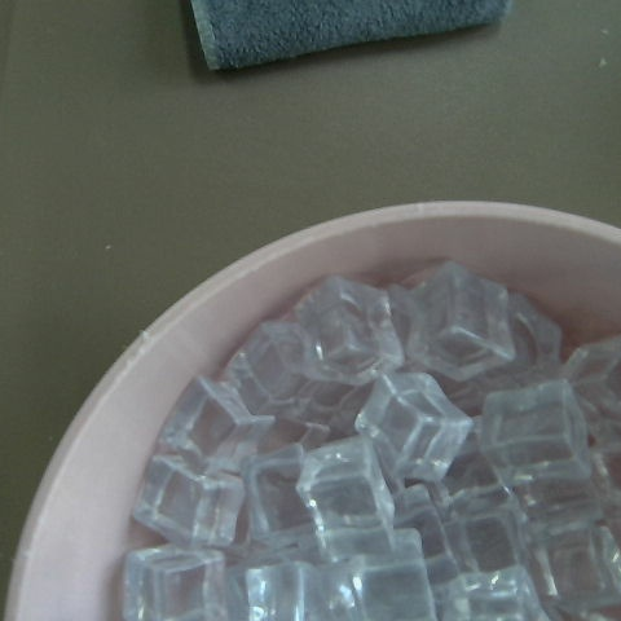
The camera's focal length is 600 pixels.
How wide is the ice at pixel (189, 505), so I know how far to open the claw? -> Around 1.1 inches
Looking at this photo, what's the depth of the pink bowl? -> Around 5.7 inches
